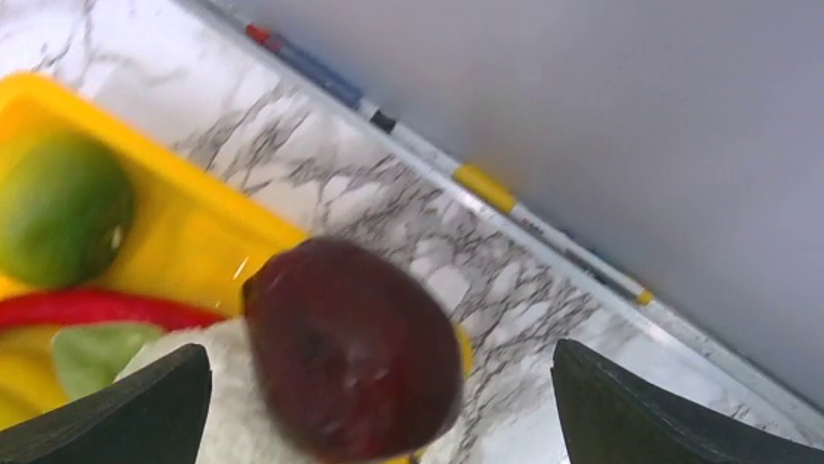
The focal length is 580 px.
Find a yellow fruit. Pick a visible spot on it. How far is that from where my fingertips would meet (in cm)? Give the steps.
Where the fingertips would meet: at (378, 357), depth ~ 14.9 cm
Yellow fruit: at (48, 199), depth ~ 24.4 cm
Ahead = object depth - fingertip depth = 24.4 - 14.9 = 9.5 cm
Right of the fingertips ~ -14.4 cm
Down from the fingertips ~ -5.4 cm
Total distance = sqrt(ahead**2 + right**2 + down**2) = sqrt(9.5**2 + (-14.4)**2 + (-5.4)**2) = 18.1 cm
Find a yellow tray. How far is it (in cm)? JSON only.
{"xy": [199, 239], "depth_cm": 30.9}
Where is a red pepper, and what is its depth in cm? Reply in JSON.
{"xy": [64, 307], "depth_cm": 27.8}
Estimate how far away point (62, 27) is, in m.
0.330
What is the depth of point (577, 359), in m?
0.129
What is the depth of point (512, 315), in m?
0.310
